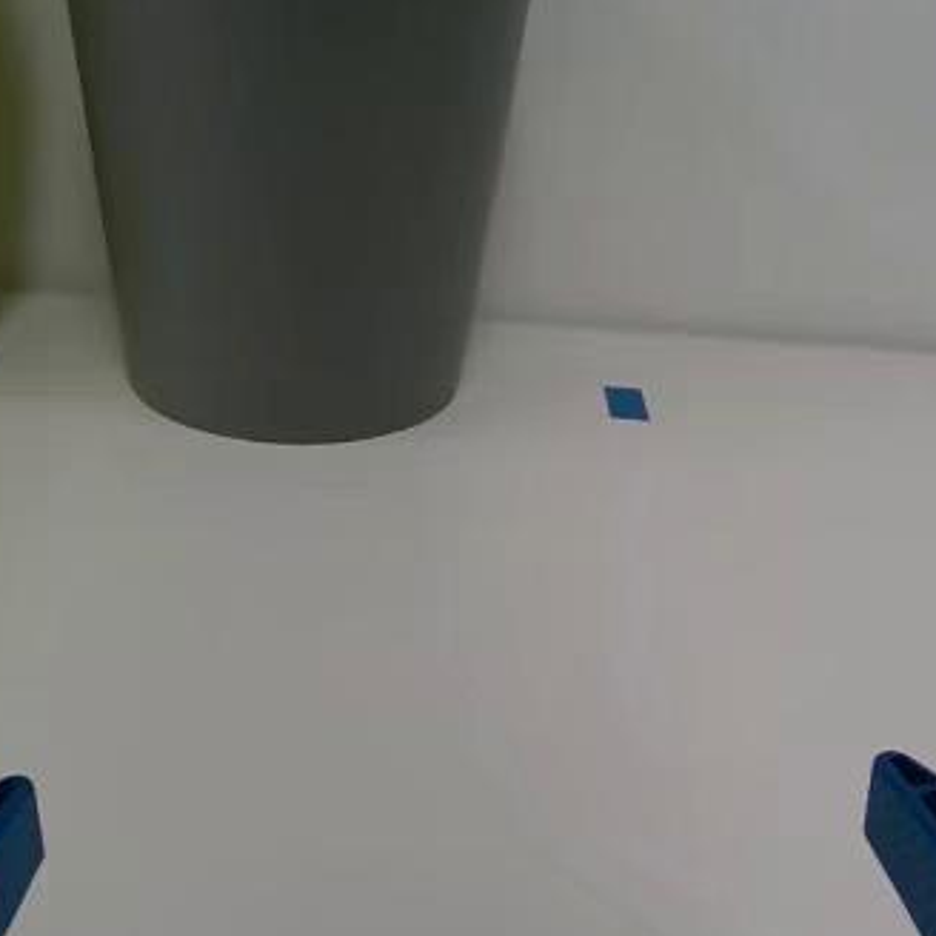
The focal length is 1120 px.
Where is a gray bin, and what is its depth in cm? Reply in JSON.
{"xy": [301, 132], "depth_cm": 40.4}
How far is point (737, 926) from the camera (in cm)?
26.8
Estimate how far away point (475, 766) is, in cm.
31.0
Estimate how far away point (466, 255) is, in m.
0.481
